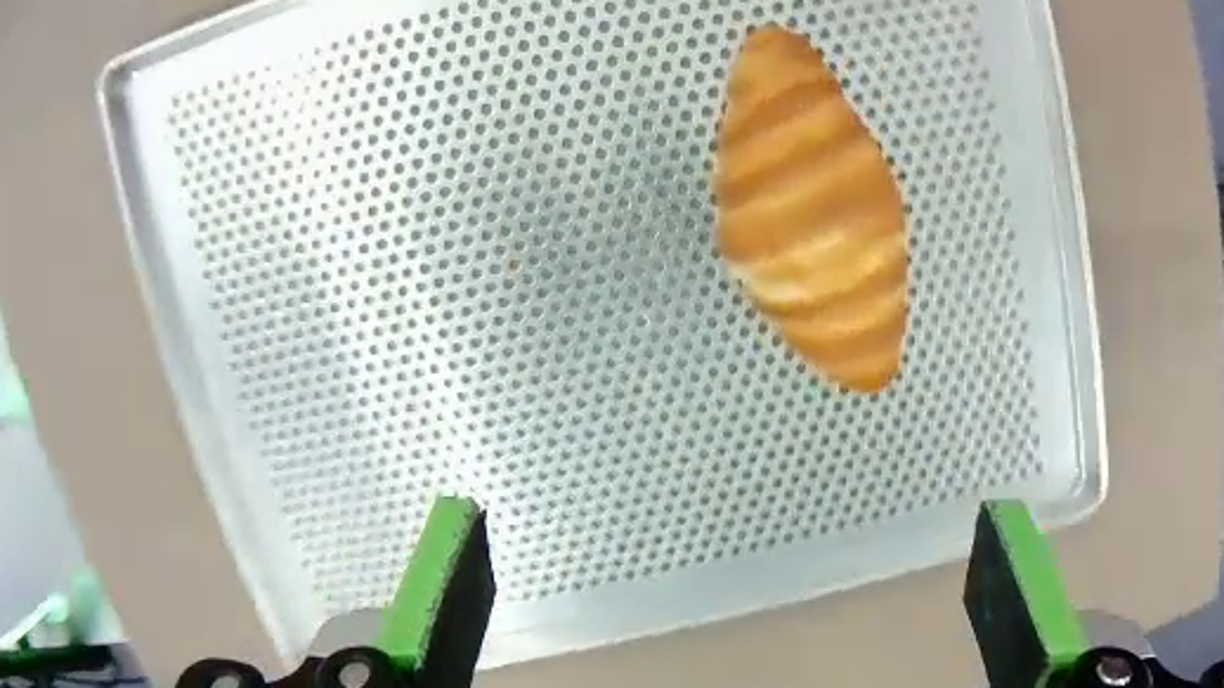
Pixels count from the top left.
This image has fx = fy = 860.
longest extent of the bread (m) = 0.13
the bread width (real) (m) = 0.07
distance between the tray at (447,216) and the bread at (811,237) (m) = 0.15
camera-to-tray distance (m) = 0.33
